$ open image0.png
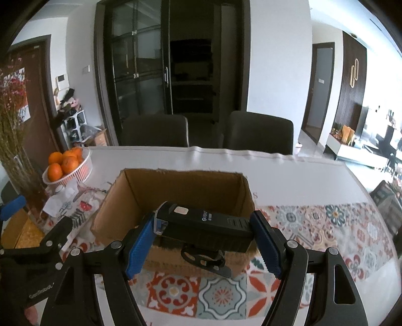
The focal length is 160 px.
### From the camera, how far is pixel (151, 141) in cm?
I'd estimate 69.8 centimeters.

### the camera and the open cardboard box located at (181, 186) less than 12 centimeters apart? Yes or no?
No

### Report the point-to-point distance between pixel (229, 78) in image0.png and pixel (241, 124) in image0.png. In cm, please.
About 87.8 centimeters, straight-line.

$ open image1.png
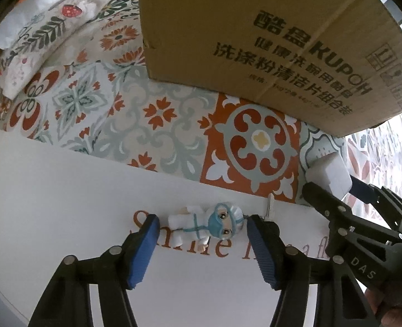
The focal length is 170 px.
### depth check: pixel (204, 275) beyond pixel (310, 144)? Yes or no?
No

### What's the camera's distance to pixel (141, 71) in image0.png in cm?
Maybe 123.1 centimeters.

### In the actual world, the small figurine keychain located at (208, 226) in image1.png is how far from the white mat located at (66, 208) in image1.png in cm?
Approximately 12.1 centimeters.

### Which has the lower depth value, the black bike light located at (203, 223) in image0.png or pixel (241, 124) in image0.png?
The closer one is the black bike light located at (203, 223) in image0.png.

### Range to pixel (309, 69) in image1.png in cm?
Close to 8.8 centimeters.

